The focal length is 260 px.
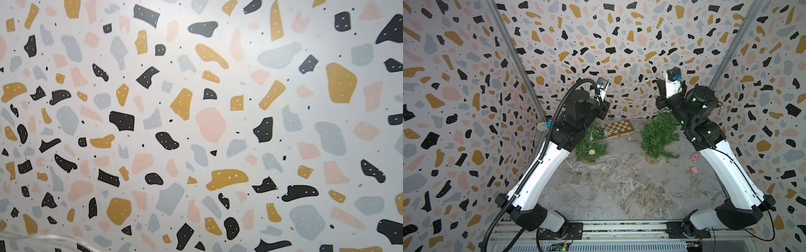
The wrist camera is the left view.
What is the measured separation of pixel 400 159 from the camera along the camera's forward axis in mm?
478

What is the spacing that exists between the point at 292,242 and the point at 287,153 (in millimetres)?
156

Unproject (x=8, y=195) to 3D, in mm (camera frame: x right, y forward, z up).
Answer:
(-487, 557, -163)

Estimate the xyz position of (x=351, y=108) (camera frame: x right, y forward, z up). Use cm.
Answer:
(22.8, 47.5, 2.3)

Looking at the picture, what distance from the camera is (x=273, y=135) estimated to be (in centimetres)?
49.0

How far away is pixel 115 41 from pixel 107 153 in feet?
0.702

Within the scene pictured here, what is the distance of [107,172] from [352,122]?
1.485 feet

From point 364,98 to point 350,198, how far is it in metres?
0.154

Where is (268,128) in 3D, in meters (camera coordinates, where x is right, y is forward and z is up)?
(0.110, 0.489, -0.006)

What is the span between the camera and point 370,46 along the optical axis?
0.462 meters

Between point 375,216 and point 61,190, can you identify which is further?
point 61,190

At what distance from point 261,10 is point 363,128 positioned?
0.239 m

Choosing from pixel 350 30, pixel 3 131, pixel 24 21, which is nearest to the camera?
pixel 350 30

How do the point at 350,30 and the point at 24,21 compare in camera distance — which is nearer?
the point at 350,30

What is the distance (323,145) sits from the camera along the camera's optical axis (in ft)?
1.592

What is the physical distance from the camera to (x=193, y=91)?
49.1cm

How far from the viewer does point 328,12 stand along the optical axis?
0.460m

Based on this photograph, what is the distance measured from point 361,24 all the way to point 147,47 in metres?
0.338

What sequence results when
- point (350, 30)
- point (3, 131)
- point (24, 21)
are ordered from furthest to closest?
point (3, 131)
point (24, 21)
point (350, 30)

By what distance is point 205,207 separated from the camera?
517mm

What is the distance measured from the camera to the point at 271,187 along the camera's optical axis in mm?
501

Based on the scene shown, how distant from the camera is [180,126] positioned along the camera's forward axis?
501 millimetres

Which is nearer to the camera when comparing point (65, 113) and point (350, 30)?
point (350, 30)
